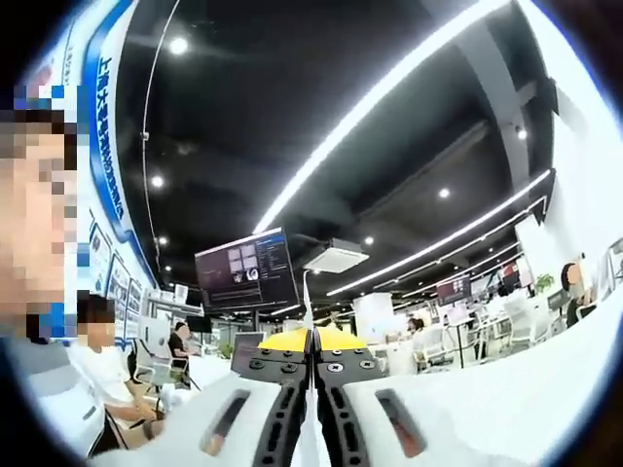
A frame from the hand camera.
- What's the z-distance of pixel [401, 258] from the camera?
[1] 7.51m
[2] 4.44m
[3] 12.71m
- [2]
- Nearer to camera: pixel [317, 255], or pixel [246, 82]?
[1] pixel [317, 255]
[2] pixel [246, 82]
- [2]
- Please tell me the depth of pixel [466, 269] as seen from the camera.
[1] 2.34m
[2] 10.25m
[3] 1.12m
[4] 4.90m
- [4]
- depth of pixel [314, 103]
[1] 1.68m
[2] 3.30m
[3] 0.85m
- [1]
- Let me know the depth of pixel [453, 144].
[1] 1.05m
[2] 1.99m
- [2]
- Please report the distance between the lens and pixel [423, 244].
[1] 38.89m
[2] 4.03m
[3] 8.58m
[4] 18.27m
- [2]
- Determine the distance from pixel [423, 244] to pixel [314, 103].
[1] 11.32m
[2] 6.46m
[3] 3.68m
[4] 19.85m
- [3]
